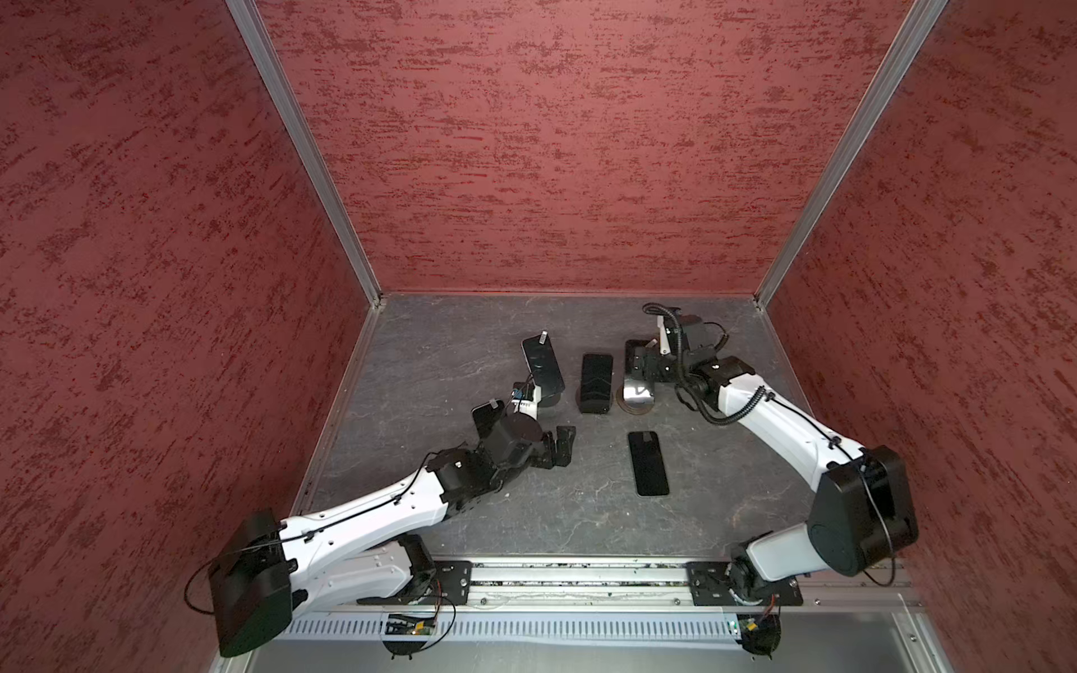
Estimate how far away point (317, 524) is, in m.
0.452
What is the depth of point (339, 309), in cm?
107.8
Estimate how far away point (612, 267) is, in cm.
118.3
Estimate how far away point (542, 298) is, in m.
1.233
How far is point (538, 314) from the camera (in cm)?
119.4
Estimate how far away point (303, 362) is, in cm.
91.5
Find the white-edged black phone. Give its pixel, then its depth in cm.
(650, 475), 88.5 cm
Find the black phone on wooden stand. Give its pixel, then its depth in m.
(596, 369), 0.951 m
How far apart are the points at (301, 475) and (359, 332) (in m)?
0.428
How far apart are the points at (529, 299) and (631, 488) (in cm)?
61.0
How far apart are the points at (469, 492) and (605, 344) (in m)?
0.658
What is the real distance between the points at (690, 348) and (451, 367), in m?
0.638
